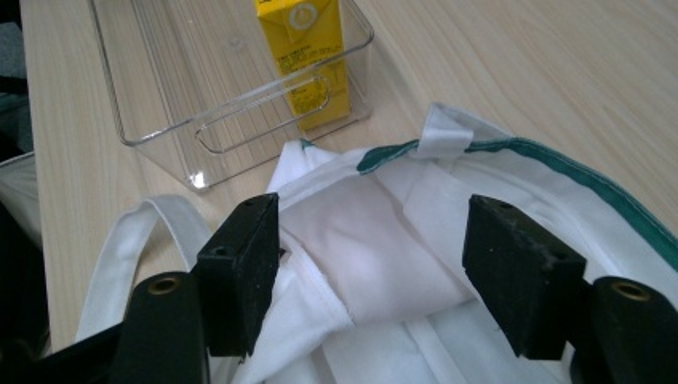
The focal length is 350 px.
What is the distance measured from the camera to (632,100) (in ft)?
0.841

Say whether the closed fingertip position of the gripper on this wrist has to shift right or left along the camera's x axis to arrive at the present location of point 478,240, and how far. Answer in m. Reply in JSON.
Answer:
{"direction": "right", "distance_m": 0.028}

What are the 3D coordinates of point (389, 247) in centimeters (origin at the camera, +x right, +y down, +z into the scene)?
(3.0, 3.3, 20.8)

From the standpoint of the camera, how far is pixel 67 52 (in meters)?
0.330

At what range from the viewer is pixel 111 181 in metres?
0.273

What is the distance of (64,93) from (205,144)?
0.194 meters

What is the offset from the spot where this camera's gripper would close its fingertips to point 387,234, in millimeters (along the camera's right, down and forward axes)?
(22, 20, 104)

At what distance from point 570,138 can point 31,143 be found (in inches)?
53.58

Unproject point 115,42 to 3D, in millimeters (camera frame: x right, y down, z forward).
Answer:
(-212, -142, 329)

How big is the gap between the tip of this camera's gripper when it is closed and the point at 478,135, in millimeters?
91

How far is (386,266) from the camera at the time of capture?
0.199 m

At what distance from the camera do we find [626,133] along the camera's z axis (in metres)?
0.248

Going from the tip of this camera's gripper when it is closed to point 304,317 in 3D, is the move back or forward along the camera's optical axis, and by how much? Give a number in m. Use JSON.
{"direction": "forward", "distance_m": 0.071}

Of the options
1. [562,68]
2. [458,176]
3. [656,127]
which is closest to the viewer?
[458,176]

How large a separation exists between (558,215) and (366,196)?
0.354 ft

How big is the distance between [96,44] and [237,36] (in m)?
0.141

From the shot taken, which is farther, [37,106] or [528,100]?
[37,106]

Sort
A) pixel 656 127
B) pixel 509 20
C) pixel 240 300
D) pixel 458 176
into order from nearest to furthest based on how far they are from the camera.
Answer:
1. pixel 240 300
2. pixel 458 176
3. pixel 656 127
4. pixel 509 20

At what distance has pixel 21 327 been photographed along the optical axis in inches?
12.37

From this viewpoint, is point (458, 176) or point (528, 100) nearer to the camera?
point (458, 176)

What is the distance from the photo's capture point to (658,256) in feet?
0.502

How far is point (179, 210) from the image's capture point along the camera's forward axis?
0.656ft

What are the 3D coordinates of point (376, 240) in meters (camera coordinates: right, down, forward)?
(0.023, 0.030, 0.211)

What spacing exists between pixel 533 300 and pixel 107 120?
0.337m

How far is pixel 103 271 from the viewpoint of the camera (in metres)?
0.231

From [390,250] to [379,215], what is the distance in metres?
0.027

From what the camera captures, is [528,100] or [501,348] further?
[528,100]
